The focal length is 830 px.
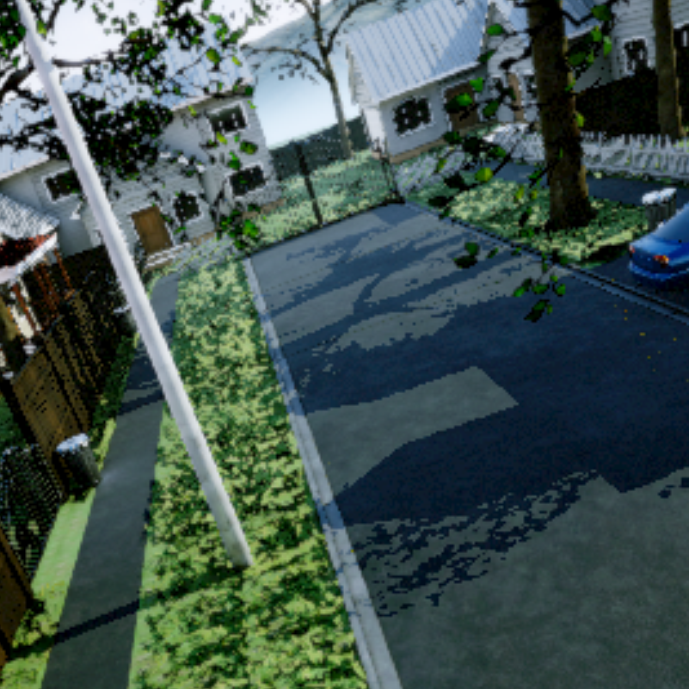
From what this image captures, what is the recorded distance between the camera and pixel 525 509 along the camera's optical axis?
425 inches

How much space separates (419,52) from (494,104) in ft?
139

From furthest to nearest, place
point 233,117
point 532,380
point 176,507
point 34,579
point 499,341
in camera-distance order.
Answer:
point 233,117
point 499,341
point 532,380
point 176,507
point 34,579

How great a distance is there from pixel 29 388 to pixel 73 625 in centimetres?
632

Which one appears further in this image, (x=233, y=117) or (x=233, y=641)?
(x=233, y=117)

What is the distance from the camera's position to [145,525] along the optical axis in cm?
1320

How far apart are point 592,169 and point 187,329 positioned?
13755mm

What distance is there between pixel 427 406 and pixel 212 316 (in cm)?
1357

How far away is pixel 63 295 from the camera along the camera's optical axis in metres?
33.0

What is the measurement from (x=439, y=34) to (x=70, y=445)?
36.9 metres

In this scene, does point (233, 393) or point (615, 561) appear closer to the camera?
point (615, 561)

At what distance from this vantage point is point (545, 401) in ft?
45.1

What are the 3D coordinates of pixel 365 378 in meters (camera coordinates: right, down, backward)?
(0.36, 0.78, -17.34)

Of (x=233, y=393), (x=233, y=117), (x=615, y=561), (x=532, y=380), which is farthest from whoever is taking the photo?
(x=233, y=117)

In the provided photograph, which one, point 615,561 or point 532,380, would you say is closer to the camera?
point 615,561

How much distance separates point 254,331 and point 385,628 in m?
15.1

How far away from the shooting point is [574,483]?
36.3 feet

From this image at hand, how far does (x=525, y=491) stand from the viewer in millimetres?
11223

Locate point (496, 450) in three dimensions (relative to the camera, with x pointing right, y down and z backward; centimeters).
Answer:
(222, 164, -1260)

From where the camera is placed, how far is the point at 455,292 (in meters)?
21.2

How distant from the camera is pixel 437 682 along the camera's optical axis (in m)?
8.09

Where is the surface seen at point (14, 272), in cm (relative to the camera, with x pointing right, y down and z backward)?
(-1014, -215, -2497)

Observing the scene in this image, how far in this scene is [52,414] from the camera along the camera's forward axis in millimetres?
16657
